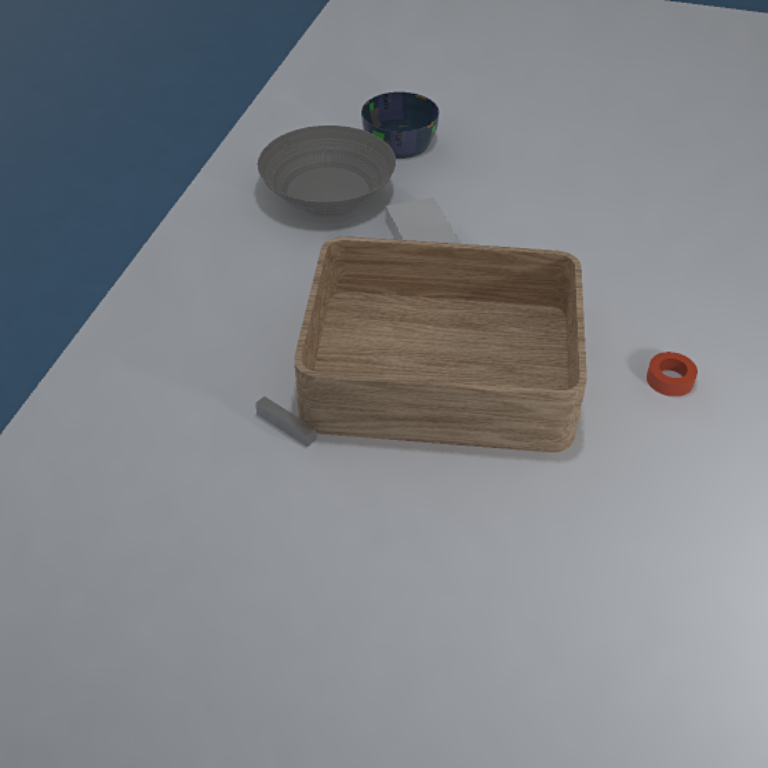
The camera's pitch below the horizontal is 45 deg.
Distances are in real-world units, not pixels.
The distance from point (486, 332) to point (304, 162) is 429 mm.
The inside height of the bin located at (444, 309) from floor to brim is 80 mm.
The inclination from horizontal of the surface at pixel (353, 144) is 53 deg.
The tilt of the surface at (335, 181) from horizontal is 0 deg.
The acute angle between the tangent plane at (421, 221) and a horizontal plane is 0 deg.
